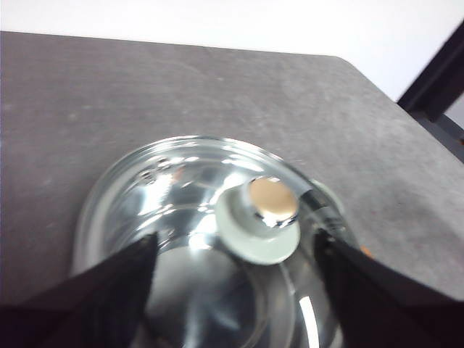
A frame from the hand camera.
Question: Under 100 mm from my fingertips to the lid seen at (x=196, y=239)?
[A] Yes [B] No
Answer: B

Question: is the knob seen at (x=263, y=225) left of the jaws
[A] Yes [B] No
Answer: B

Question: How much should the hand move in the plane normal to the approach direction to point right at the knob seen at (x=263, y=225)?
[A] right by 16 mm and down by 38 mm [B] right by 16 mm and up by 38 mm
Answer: A

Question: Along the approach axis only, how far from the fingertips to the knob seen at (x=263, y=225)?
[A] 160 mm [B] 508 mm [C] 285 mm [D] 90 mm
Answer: D

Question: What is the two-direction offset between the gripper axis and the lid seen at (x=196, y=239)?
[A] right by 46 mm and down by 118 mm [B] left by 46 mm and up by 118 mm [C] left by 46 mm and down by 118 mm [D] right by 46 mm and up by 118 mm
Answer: C

